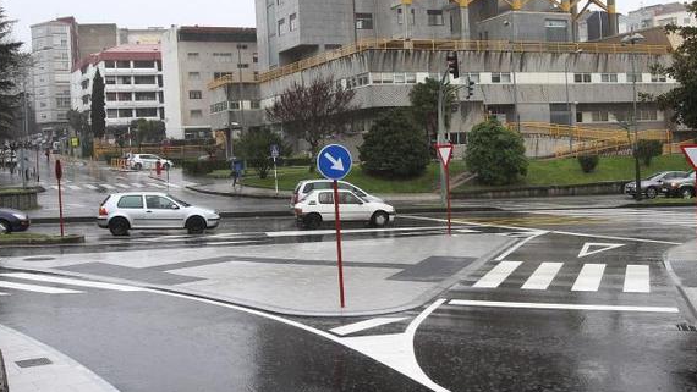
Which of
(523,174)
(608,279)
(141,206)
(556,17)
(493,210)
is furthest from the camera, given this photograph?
(556,17)

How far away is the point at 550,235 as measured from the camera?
24.3 m

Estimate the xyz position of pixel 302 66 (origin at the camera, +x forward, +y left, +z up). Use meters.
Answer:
(67.70, 3.78, 10.76)

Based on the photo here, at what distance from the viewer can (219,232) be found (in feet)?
90.9

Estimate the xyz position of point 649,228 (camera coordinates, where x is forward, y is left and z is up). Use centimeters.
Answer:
(2557, -970, -108)

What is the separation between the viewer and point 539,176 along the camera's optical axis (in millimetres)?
51106

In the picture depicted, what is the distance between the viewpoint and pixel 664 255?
17.9 metres

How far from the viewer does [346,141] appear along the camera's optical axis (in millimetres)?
62576

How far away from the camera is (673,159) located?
185 feet

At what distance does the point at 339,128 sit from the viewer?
5973cm

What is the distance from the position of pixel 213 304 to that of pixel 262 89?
207 ft

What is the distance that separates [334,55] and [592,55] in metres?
22.4

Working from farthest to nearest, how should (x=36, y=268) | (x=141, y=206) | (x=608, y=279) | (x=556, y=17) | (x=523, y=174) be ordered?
1. (x=556, y=17)
2. (x=523, y=174)
3. (x=141, y=206)
4. (x=36, y=268)
5. (x=608, y=279)

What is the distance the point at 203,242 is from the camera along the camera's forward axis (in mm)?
24344

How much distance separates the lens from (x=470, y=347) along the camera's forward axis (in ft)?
32.4

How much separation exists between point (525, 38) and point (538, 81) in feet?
17.6

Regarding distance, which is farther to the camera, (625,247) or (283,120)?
(283,120)

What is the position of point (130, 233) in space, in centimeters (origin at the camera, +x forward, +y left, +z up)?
(2839, 734, -126)

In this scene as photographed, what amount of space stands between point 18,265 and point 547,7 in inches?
2501

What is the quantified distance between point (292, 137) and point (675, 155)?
2900 centimetres

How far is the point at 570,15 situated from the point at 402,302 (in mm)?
63898

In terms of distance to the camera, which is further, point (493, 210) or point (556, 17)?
point (556, 17)
